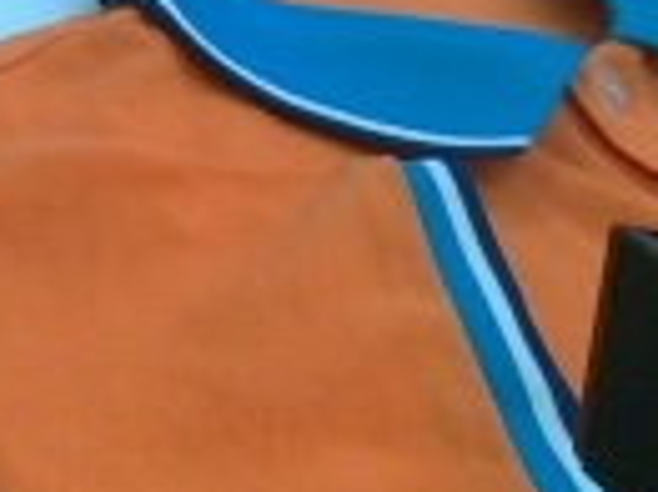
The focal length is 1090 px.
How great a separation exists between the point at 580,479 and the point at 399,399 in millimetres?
32

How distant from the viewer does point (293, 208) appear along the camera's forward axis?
9.13 inches

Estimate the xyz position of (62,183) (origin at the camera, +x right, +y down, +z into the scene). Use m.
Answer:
(-0.053, -0.012, 0.210)

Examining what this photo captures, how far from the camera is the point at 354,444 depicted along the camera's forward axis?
7.36 inches

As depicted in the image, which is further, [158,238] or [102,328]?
[158,238]

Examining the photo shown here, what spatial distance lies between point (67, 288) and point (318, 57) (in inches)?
4.13

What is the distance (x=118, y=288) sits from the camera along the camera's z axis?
0.203 meters

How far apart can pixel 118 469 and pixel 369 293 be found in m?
0.065

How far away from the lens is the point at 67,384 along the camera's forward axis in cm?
18.2

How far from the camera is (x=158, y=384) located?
0.189 m

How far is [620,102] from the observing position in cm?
28.7

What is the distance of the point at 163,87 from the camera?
0.255m

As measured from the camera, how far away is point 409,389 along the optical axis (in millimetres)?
200

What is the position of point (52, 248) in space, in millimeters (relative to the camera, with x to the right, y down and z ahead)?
(-52, 0, 201)

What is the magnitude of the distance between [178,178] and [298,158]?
35mm

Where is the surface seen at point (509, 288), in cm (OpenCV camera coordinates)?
(3.4, 0.8, 22.2)

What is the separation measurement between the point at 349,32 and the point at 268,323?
0.107 m

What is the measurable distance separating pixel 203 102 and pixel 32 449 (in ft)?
0.370

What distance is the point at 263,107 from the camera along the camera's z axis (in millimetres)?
262
